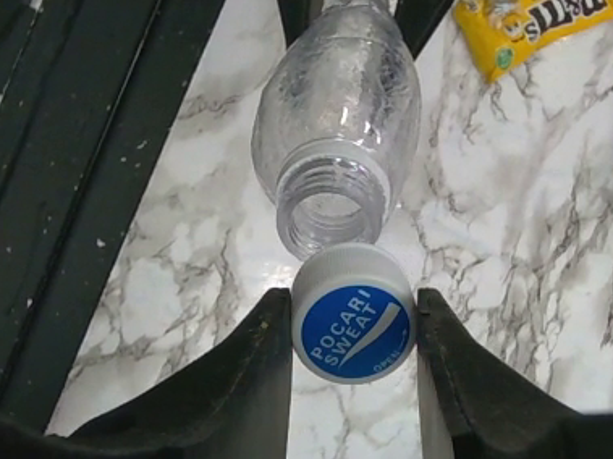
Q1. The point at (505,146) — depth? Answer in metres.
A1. 0.466 m

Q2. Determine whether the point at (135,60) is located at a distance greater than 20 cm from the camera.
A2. yes

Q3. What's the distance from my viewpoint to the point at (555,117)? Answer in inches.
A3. 18.5 in

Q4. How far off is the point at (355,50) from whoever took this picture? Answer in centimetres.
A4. 20.4 cm

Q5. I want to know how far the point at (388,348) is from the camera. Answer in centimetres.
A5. 14.8 cm

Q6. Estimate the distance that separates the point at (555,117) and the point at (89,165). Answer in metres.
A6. 0.337 m

